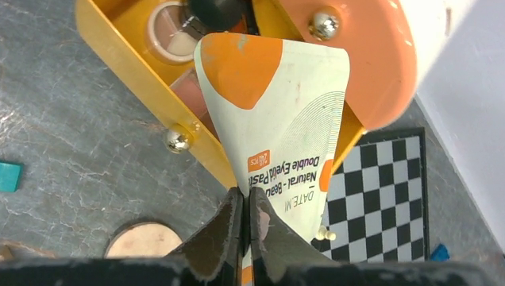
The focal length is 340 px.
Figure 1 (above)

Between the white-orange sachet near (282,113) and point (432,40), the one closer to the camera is the white-orange sachet near (282,113).
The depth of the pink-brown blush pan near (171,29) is 28 centimeters.
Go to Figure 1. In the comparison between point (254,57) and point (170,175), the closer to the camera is point (254,57).
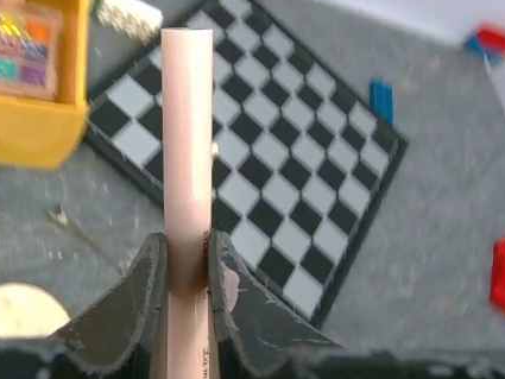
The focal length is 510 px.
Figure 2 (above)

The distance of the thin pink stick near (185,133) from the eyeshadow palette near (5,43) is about 26 centimeters.
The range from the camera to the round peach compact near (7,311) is 37 centimeters.
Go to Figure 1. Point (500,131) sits 58 centimeters from the camera.
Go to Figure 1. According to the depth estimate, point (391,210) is 55 centimeters from the camera.
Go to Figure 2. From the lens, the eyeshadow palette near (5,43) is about 33 centimeters away.
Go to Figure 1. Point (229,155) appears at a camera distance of 14 centimeters.
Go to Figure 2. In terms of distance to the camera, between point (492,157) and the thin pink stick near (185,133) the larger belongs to point (492,157).
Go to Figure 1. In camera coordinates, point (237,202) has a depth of 12 centimeters.
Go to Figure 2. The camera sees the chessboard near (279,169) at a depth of 55 centimeters.
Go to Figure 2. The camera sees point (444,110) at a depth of 79 centimeters.
